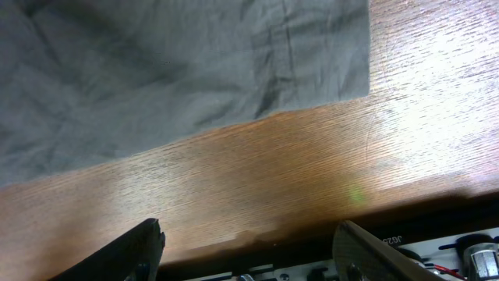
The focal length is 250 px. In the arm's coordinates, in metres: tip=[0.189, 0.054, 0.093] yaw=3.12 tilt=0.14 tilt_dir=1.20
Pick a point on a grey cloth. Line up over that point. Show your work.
Grey cloth: at (130, 73)
Where the gripper would land: (255, 110)
Offset right in the picture ≈ -0.088 m
Offset up in the picture ≈ 0.025 m
Picture right, in the arm's axes = (cos(yaw), sin(yaw)) = (cos(3.12), sin(3.12)) = (-1.000, 0.022)
Picture up, in the arm's axes = (-sin(yaw), cos(yaw)) = (-0.022, -1.000)
Move = offset right * picture right + offset up * picture up = -0.088 * (-1.000, 0.022) + 0.025 * (-0.022, -1.000) = (0.087, -0.027) m
Goal = tip + move = (0.189, 0.054) + (0.087, -0.027) = (0.276, 0.027) m
Distance to move = sqrt(0.087^2 + (-0.027)^2) = 0.091 m
Lined up to begin with (within 0.02 m)? 0.091 >= 0.02, so no
